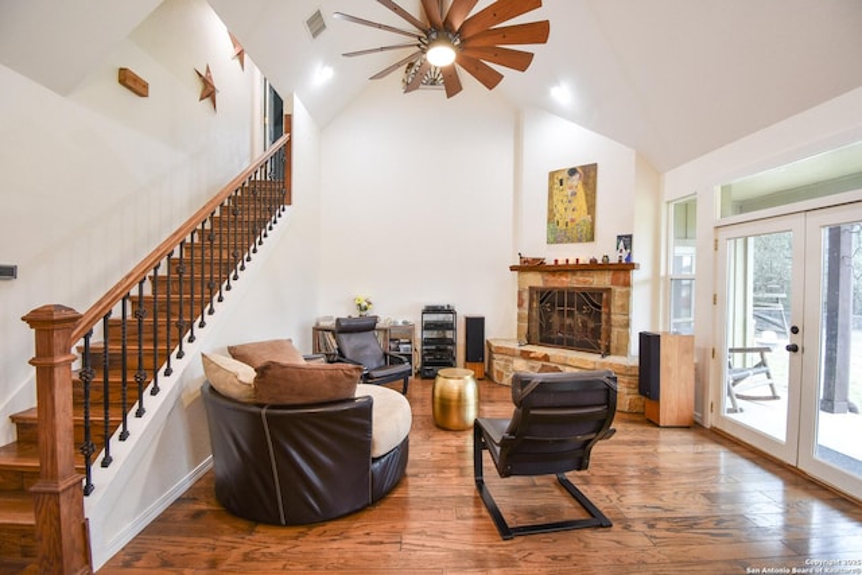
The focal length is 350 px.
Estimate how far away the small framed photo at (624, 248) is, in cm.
445.3
